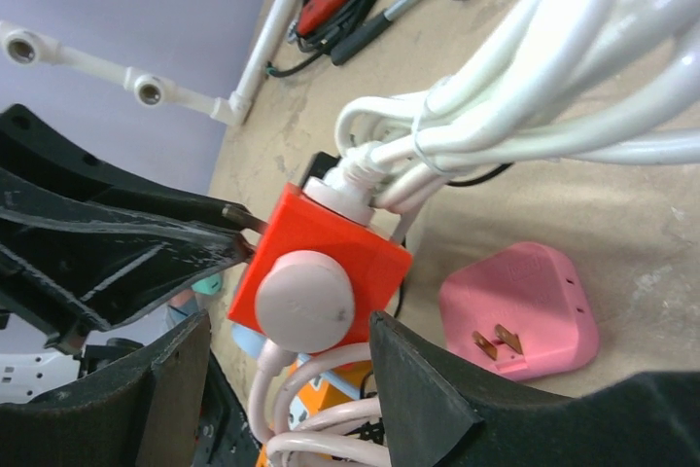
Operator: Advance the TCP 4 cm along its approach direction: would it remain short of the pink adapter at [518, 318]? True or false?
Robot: false
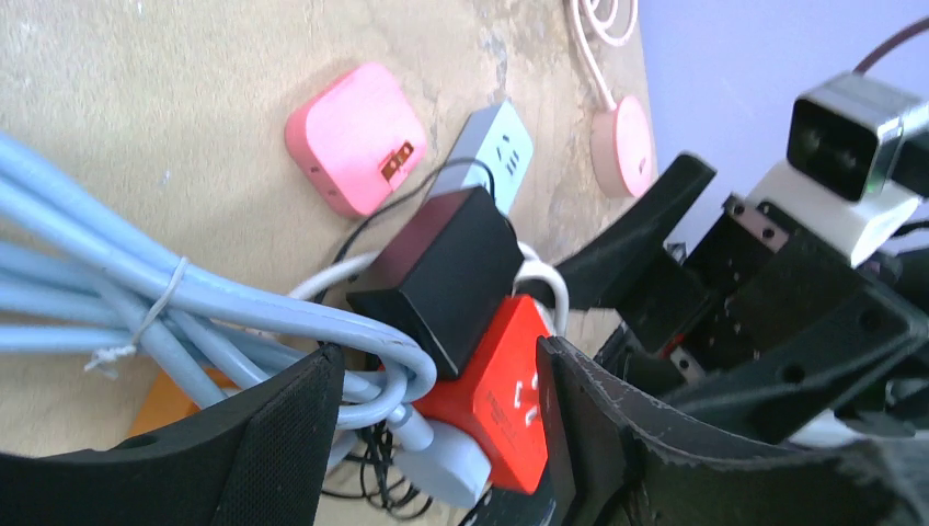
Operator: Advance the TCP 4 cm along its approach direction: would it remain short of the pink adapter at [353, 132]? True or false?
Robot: true
